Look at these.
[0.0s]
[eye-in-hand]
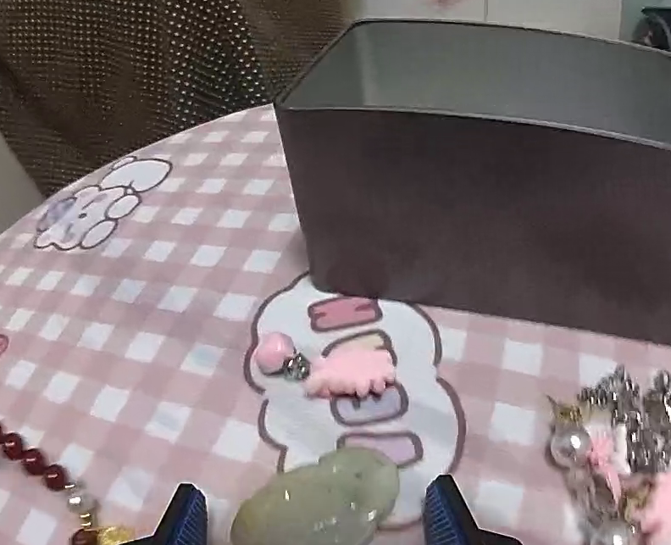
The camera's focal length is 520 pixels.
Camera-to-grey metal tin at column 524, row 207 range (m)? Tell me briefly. 0.136 meters or so.
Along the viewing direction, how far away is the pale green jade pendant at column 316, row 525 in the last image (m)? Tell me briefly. 0.114 meters, roughly.
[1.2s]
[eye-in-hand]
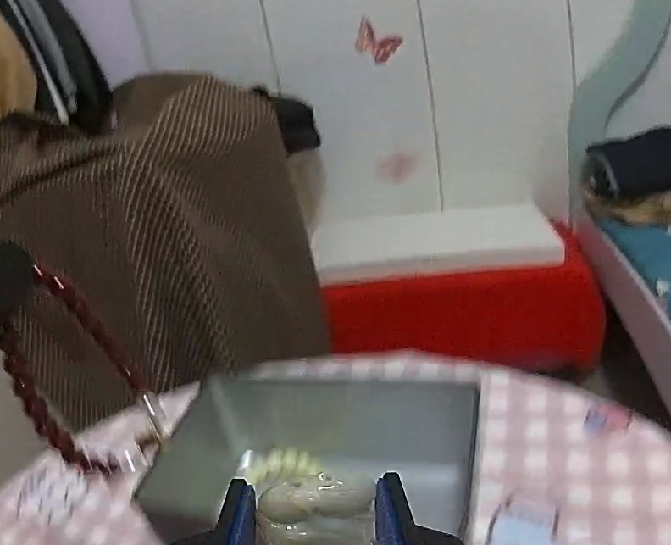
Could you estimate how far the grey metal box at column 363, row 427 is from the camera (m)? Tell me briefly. 0.270 meters or so.
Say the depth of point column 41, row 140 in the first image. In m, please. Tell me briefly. About 0.828 meters.
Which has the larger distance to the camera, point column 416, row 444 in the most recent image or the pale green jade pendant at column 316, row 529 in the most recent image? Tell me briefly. point column 416, row 444 in the most recent image
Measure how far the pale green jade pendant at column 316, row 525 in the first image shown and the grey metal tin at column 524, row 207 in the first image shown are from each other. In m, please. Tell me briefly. approx 0.098 meters
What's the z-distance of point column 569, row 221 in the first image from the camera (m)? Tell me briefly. 0.133 meters from the camera.
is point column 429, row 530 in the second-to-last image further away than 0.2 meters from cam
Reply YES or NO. NO.
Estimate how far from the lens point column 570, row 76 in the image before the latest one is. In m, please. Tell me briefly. 0.190 meters or so.
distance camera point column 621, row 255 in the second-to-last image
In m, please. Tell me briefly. 0.134 meters.
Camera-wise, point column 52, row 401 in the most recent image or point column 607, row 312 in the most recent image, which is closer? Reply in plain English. Point column 52, row 401 in the most recent image, by the look of it.
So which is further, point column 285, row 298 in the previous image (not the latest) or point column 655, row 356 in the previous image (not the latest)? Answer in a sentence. The more distant is point column 285, row 298 in the previous image (not the latest).
